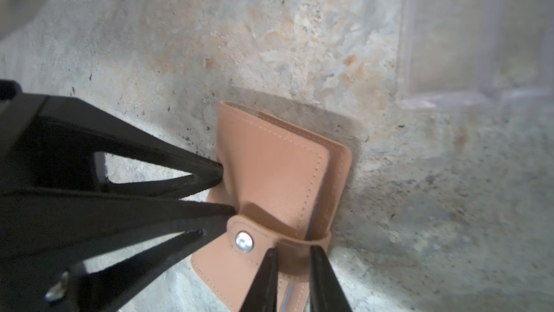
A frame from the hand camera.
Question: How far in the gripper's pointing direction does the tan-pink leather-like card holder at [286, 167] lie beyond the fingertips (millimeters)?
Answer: 24

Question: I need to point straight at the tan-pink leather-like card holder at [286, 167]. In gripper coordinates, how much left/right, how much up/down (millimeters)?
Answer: left by 5, up by 28

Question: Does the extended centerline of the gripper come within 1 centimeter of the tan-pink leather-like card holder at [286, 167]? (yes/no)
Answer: No

